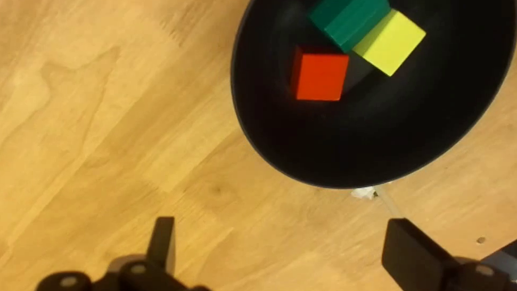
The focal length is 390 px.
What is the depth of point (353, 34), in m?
0.26
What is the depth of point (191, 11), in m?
0.28
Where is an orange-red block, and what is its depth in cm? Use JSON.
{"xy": [320, 76], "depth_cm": 28.3}
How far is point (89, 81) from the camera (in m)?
0.31
